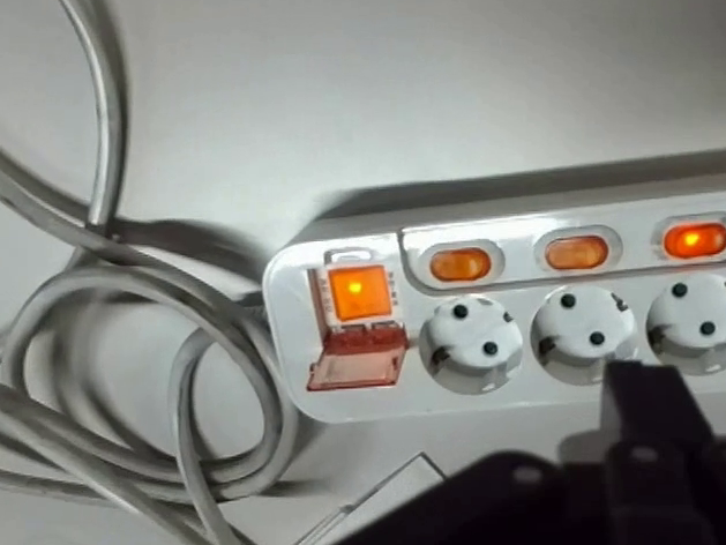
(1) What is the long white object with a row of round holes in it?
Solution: It is a power strip with several sockets.
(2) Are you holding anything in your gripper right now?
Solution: No, my gripper doesn't appear to be holding anything.
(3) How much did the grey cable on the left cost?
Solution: I can't tell from the photo.
(4) Compute the depth of the spot at pixel (423, 271) in camera coordinates. Use cm. Round it. Just the number.
Solution: 31
